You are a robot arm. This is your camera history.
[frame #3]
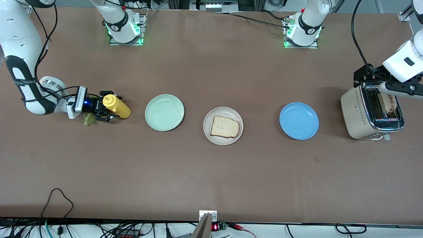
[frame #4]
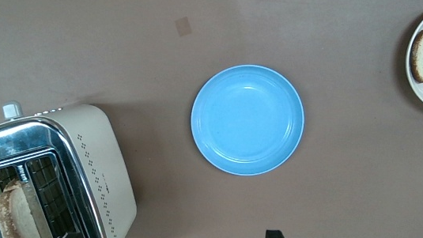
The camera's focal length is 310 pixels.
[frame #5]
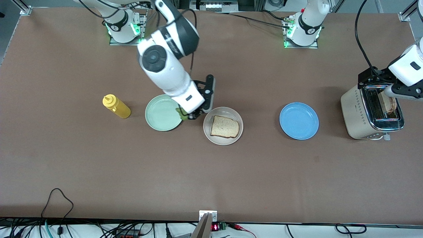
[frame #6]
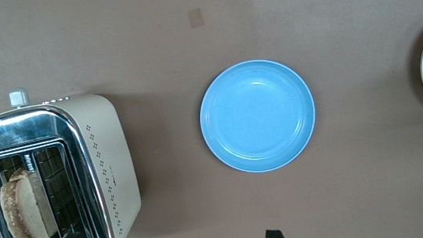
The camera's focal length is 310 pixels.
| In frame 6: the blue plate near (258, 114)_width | 201 mm |
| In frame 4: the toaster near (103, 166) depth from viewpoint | 478 mm |
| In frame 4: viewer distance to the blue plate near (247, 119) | 559 mm |
